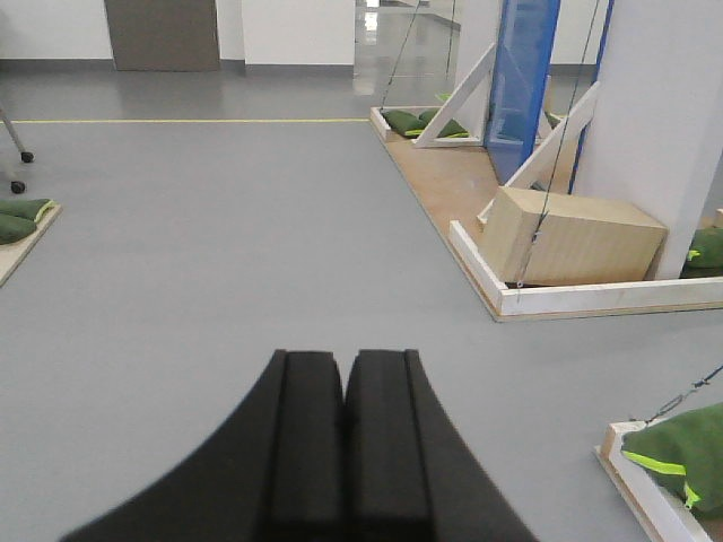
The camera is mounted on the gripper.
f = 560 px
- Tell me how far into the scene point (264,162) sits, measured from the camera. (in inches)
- 117.3 in.
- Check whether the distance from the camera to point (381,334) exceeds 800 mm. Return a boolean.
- True
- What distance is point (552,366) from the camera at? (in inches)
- 59.7 in.
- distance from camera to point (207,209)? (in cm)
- 240.9 cm.
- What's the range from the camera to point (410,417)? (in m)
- 0.110 m.
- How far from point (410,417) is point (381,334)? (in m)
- 1.534 m.
